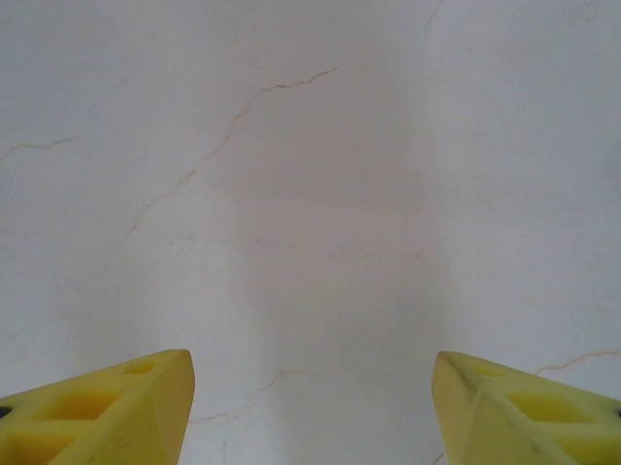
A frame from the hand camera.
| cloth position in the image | cloth not found |
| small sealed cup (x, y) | not in this picture |
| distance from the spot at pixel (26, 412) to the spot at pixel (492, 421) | 3in |
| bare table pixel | (310, 194) |
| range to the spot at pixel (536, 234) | 9in |
